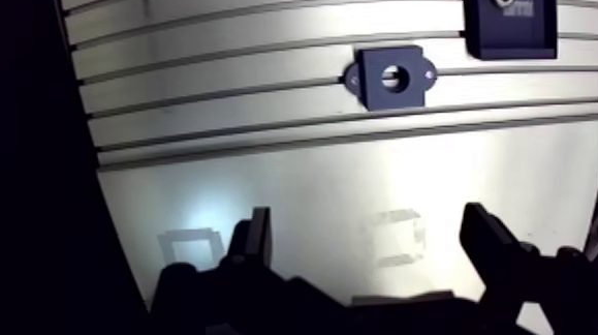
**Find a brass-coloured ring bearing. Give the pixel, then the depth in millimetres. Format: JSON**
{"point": null, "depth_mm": null}

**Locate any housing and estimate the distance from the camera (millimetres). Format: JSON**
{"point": [390, 78], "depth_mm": 482}

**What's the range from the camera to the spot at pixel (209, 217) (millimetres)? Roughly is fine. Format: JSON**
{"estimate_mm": 542}

